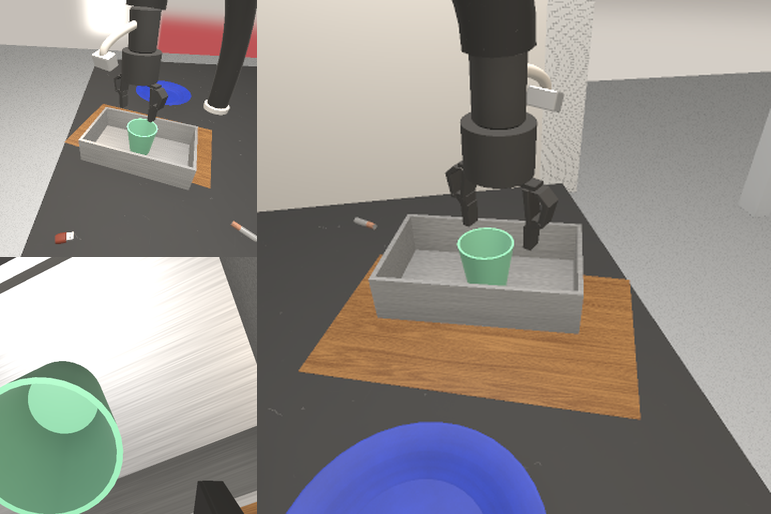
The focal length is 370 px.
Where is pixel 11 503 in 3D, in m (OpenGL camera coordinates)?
(-0.059, -0.060, -0.184)

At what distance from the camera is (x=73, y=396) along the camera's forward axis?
0.796ft

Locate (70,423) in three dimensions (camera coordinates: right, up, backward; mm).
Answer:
(-39, -26, -248)

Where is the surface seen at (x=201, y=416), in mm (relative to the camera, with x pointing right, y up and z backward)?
(49, -21, -255)

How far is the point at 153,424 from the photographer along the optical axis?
255mm

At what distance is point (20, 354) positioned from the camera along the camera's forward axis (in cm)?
23.7

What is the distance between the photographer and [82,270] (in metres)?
0.223

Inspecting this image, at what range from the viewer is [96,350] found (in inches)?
9.37

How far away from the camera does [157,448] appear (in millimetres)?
261

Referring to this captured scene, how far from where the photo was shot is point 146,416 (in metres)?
0.253

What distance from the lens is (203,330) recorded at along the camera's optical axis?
0.237 meters

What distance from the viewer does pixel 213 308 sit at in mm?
233
